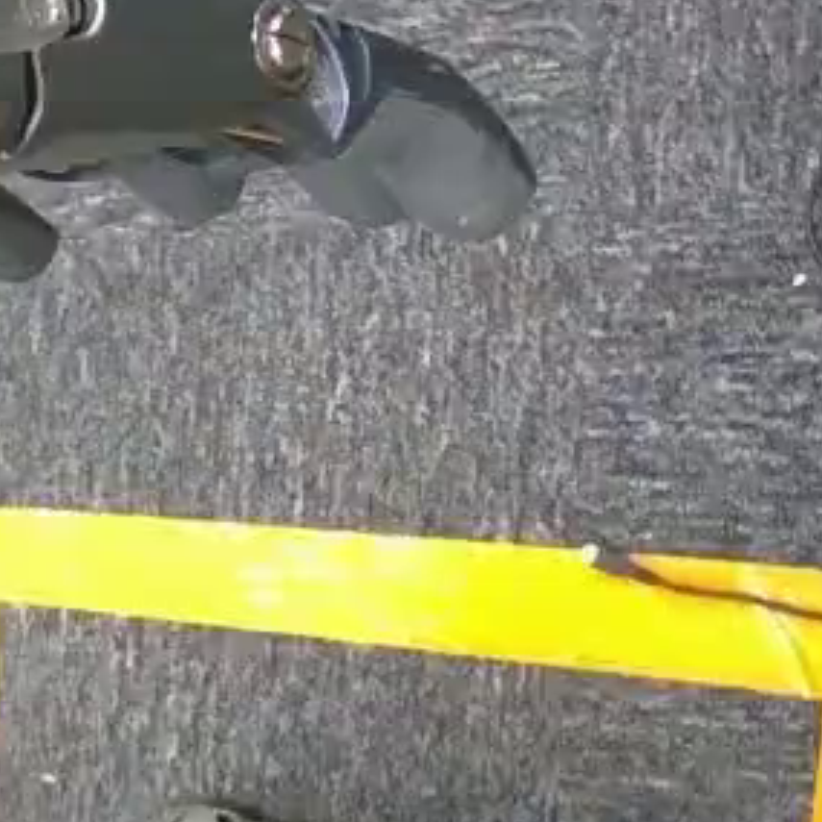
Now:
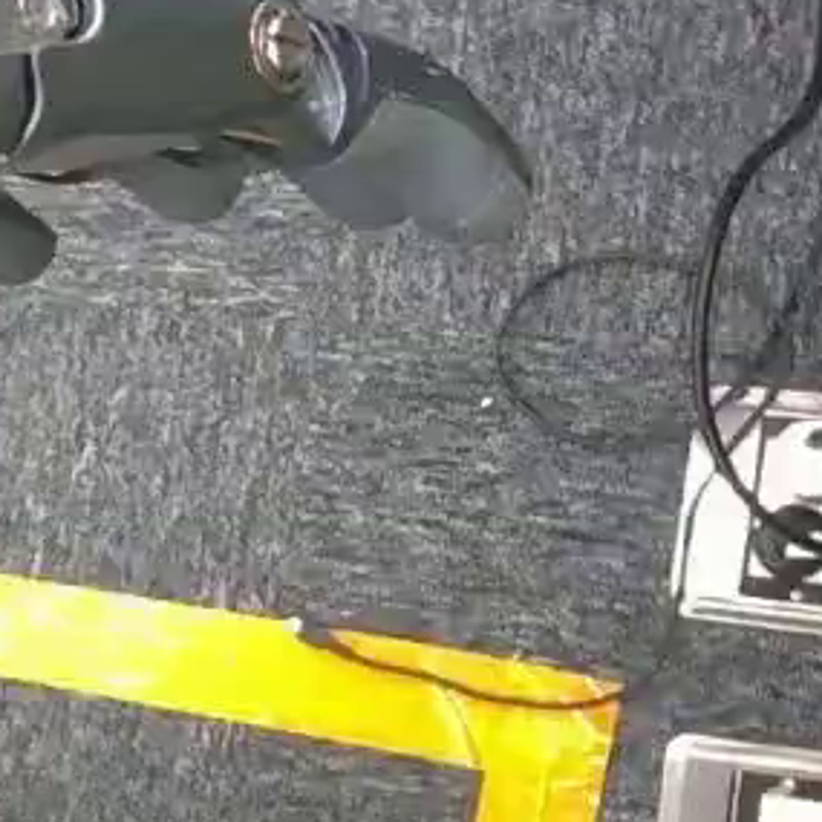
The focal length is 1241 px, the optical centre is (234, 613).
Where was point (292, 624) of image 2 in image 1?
[586, 552]
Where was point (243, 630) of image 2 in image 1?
[531, 562]
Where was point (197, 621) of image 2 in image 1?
[479, 557]
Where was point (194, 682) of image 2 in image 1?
[481, 624]
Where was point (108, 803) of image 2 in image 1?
[395, 758]
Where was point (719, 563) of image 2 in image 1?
out of view
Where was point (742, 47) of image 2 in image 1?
out of view
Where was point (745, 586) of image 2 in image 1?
out of view
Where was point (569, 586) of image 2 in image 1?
out of view
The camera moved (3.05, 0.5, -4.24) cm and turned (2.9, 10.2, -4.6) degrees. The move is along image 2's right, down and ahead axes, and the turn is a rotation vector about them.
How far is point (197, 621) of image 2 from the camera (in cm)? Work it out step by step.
In image 1: (479, 557)
Lens distortion: small
Without the rotation = (479, 557) rotated by (-2.9, -10.2, 4.6) degrees = (256, 631)
Shift in x = 256 - 197 = 59 px
Pixels from centre = 256 - 234 = 22 px
Depth = (focal length * move right - pixels from centre * move ahead) / shift = (1241 * 3.05 - 22 * (-4.24)) / 59 = (3785.05 - (-93.28)) / 59 = 3878.33 / 59 = 65.7 cm
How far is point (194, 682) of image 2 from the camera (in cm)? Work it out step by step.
In image 1: (481, 624)
Lens distortion: small
Without the rotation = (481, 624) rotated by (-2.9, -10.2, 4.6) degrees = (253, 697)
Shift in x = 253 - 194 = 59 px
Pixels from centre = 253 - 234 = 19 px
Depth = (focal length * move right - pixels from centre * move ahead) / shift = (1241 * 3.05 - 19 * (-4.24)) / 59 = (3785.05 - (-80.56)) / 59 = 3865.61 / 59 = 65.5 cm
